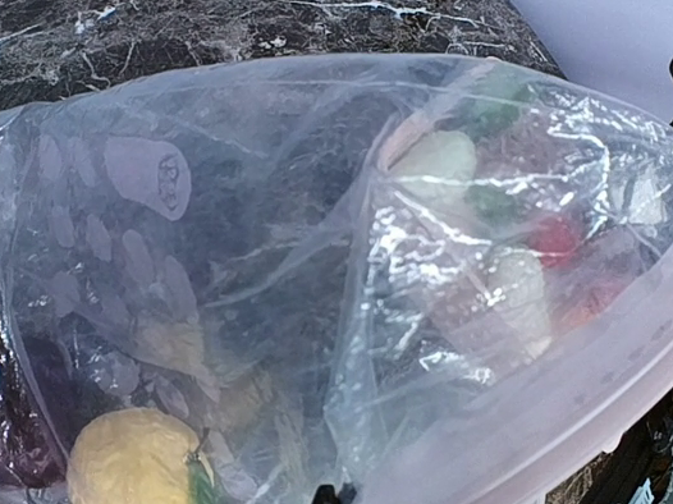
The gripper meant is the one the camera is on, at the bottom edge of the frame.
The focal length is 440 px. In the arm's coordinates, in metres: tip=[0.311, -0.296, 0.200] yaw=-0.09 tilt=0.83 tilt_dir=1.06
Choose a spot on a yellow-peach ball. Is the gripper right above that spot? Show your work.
Yellow-peach ball: pixel (137, 477)
Going straight down, the gripper lands at: (218, 441)
Error right in the picture ≈ -0.049 m
Error up in the picture ≈ -0.016 m
Picture right, in the arm's axes = (cos(yaw), sin(yaw)) = (cos(-0.09), sin(-0.09)) = (0.996, -0.090)
Picture up, in the arm's axes = (-sin(yaw), cos(yaw)) = (0.090, 0.996)
Move = error right × picture right + error up × picture up = -0.049 × (0.996, -0.090) + (-0.016) × (0.090, 0.996) = (-0.050, -0.012) m
Goal = tip + move = (0.311, -0.296) + (-0.050, -0.012) = (0.261, -0.308) m
Distance to move = √((-0.050)² + (-0.012)²) = 0.051 m
Lined up (within 0.02 m)? 0.051 ≥ 0.02, so no
